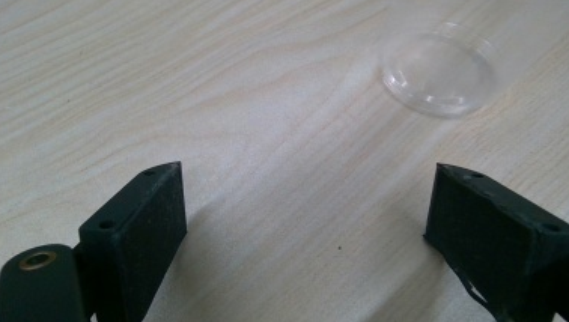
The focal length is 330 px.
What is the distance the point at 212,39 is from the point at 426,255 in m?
0.121

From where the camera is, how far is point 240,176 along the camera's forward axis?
0.369 ft

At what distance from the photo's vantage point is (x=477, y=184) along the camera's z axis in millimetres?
77

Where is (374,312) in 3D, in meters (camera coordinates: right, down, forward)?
(0.025, 0.043, 0.092)

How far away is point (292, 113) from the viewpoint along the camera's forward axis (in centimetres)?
12.6

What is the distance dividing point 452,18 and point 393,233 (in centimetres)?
11.1

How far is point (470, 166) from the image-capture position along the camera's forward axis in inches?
4.52

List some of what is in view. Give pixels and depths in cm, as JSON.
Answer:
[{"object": "cup", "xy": [438, 72], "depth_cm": 13.6}]

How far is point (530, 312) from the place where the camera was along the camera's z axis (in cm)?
6.3

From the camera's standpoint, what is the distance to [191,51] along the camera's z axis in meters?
0.142

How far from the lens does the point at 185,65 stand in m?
0.138

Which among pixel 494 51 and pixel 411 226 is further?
pixel 494 51

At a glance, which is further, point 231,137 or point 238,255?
point 231,137

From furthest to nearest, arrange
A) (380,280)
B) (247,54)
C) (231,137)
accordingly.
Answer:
(247,54) → (231,137) → (380,280)

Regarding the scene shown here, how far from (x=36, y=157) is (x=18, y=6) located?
9.5 cm

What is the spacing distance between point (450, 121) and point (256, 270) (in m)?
0.090

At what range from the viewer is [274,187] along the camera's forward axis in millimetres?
111

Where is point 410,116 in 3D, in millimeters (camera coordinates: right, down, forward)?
(48, -17, 125)
